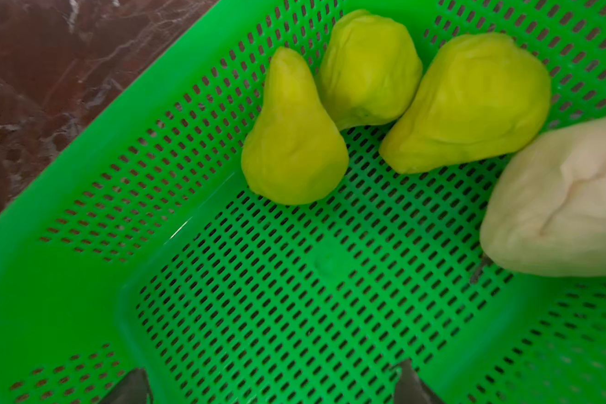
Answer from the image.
Is the green basket near (27, 263) positioned less than 380 millimetres from the arm's fingertips? Answer yes or no. Answer: yes
